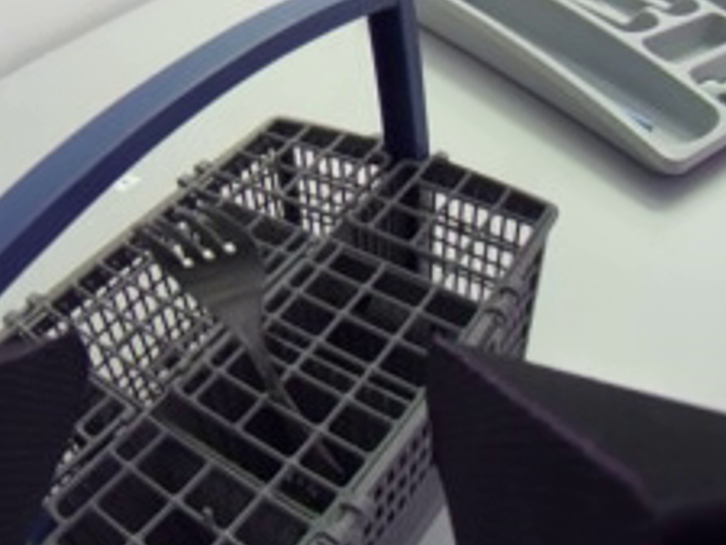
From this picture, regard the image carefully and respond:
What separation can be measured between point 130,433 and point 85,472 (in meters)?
0.020

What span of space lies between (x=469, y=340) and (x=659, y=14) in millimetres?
469

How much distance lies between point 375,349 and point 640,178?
318mm

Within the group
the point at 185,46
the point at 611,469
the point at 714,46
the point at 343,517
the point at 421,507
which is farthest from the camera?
the point at 185,46

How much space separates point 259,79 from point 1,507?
57.3 centimetres

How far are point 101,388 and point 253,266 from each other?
7.8 centimetres

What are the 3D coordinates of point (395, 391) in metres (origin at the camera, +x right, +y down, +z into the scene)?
(0.011, 0.039, 0.237)

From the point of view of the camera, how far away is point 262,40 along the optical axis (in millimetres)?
199

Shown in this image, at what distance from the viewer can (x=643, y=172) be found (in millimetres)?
495

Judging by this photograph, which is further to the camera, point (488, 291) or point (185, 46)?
point (185, 46)

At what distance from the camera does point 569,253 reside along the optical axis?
1.455ft

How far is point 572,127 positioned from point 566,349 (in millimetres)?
218

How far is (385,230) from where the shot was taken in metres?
0.291

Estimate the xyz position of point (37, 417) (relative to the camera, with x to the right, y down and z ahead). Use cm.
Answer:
(-4.2, 2.0, 8.8)

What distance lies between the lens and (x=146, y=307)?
26.4 centimetres

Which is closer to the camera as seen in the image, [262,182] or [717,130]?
[262,182]

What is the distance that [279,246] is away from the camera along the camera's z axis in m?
0.278

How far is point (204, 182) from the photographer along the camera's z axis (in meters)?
0.315

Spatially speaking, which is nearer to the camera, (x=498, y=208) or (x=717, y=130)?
(x=498, y=208)

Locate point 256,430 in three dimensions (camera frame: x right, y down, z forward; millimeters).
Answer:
(-33, 51, 229)

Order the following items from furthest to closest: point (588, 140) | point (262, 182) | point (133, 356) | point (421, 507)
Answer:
point (588, 140), point (262, 182), point (421, 507), point (133, 356)

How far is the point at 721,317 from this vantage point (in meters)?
0.395

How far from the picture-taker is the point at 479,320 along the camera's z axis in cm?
25.2
